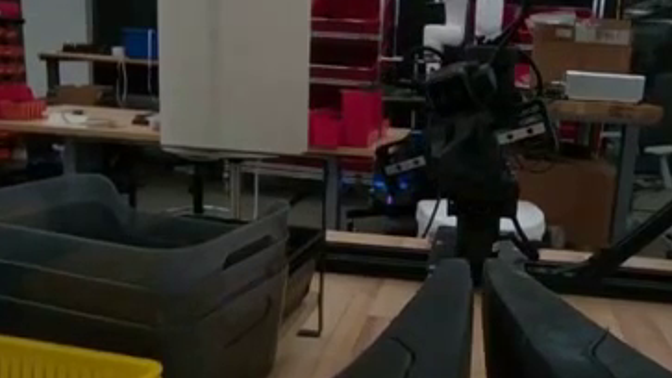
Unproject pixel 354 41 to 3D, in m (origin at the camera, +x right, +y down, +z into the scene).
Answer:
(0.124, -0.902, 3.703)

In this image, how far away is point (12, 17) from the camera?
403.3 centimetres

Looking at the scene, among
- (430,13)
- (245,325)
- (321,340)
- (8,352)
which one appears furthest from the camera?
(430,13)

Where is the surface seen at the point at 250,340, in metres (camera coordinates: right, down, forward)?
(-0.066, 0.121, 0.497)

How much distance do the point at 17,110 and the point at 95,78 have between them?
39.93 inches

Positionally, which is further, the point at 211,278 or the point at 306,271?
the point at 306,271

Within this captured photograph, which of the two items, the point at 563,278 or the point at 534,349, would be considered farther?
the point at 563,278

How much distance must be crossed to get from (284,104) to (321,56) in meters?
3.220

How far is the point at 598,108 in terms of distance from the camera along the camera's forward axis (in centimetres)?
209.6

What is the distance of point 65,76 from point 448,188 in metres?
3.932

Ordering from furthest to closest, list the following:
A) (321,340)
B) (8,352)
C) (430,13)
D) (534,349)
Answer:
1. (430,13)
2. (321,340)
3. (8,352)
4. (534,349)

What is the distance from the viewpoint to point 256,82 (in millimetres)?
638

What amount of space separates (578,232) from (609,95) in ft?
2.421

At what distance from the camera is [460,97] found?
1.957 feet

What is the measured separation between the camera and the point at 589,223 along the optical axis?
2.562 m

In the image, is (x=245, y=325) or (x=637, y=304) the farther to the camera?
(x=637, y=304)

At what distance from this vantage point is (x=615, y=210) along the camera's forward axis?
8.234 feet

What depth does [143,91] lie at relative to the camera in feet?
12.513

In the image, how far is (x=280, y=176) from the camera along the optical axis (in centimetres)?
412.4

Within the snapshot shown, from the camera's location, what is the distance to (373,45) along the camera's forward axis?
11.993ft

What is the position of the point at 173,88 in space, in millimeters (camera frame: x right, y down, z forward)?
(-164, -104, 651)

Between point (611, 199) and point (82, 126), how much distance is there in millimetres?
2302

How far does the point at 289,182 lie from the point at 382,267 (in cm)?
333.8
